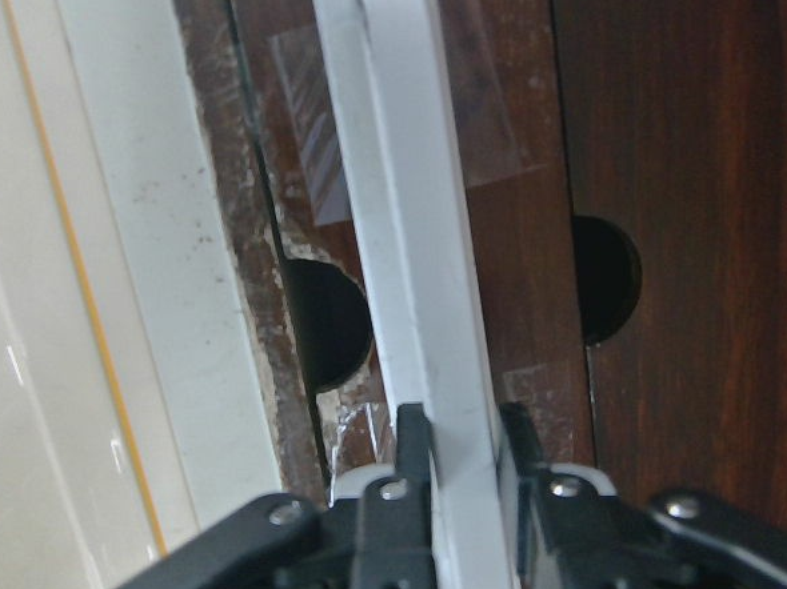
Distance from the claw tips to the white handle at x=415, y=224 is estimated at 0.058 metres.
